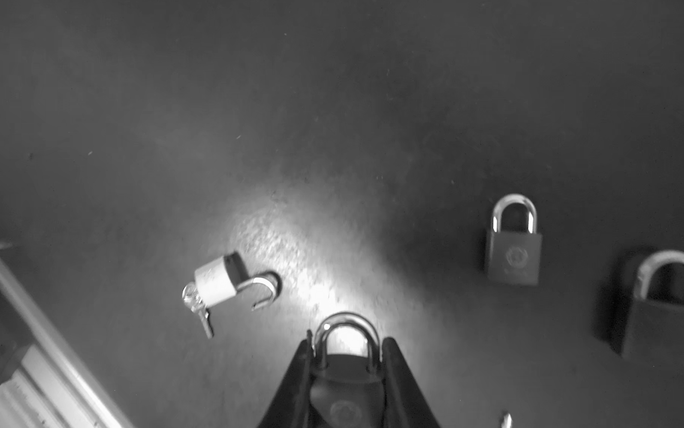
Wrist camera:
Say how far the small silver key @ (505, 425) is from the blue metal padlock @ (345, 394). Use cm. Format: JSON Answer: {"value_cm": 13.1}
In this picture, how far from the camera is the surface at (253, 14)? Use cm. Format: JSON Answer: {"value_cm": 15.6}
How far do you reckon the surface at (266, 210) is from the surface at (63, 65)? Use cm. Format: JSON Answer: {"value_cm": 18.7}
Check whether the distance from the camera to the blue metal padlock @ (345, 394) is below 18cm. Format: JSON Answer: {"value": true}
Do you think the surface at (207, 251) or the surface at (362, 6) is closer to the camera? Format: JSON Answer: {"value": "surface at (362, 6)"}
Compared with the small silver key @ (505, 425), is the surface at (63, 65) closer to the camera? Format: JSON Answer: {"value": false}
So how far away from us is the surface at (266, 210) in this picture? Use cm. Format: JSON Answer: {"value_cm": 16.5}
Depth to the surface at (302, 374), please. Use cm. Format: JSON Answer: {"value_cm": 7.6}
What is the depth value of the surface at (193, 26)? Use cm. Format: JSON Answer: {"value_cm": 16.5}
